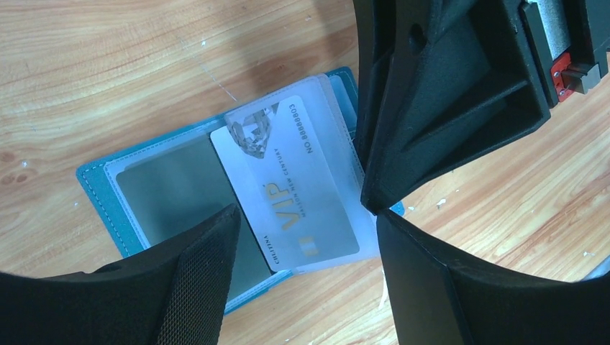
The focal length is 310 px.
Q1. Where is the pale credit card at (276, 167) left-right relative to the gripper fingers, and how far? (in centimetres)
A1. Left by 1.6 cm

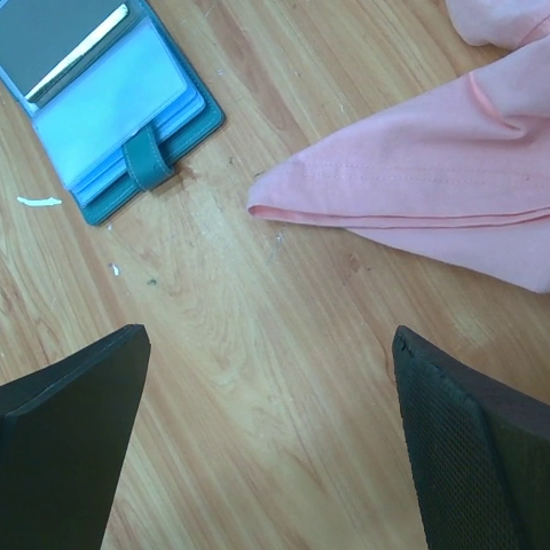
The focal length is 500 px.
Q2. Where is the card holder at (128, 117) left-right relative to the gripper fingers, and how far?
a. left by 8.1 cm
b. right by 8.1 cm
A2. a

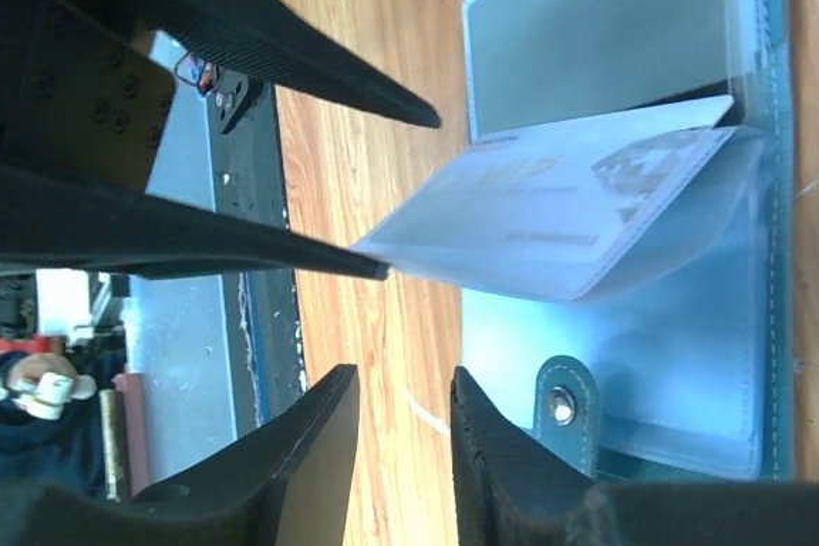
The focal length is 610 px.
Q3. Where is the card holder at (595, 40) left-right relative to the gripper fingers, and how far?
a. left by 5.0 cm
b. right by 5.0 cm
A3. b

